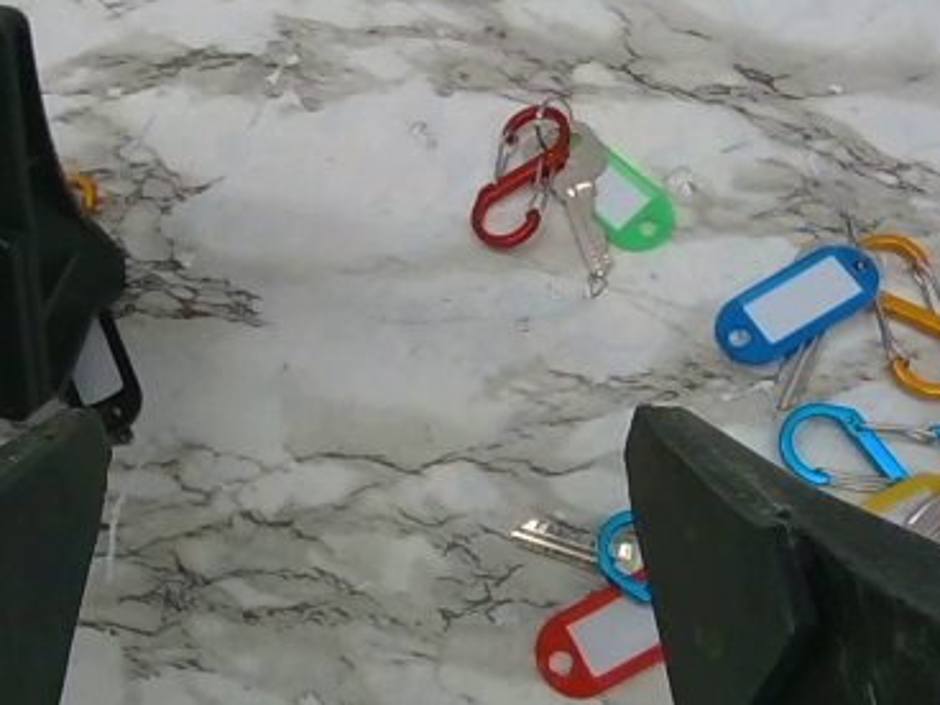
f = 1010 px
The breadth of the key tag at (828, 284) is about 2.2 centimetres.
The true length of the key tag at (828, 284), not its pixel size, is 4.9 centimetres.
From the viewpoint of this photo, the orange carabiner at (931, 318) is 28.0 centimetres away.
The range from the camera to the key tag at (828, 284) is 28.5 centimetres.
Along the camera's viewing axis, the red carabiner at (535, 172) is 31.6 centimetres out.
